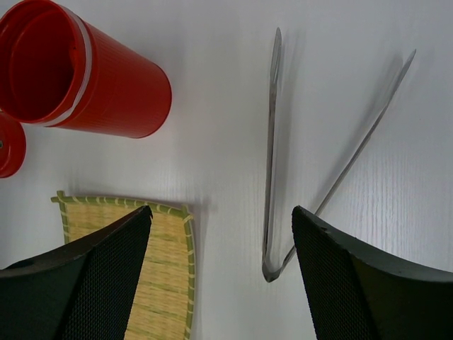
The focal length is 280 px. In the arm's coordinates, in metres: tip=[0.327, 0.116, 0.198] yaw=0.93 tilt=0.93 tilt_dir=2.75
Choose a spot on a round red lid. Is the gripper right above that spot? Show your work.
Round red lid: at (13, 145)
Going straight down, the gripper lands at: (270, 192)
Offset right in the image ≈ -0.390 m
Offset up in the image ≈ 0.065 m
Image right, in the arm's axes = (cos(yaw), sin(yaw)) = (cos(0.93), sin(0.93)) = (0.598, 0.802)
Image up, in the arm's axes = (-sin(yaw), cos(yaw)) = (-0.802, 0.598)
Move = offset right · image right + offset up · image up = -0.390 · (0.598, 0.802) + 0.065 · (-0.802, 0.598) = (-0.285, -0.274) m
Goal = tip + move = (0.327, 0.116) + (-0.285, -0.274) = (0.042, -0.158) m
Length of the move = √((-0.285)² + (-0.274)²) = 0.395 m
Lined up (within 0.02 m)? 0.395 ≥ 0.02, so no
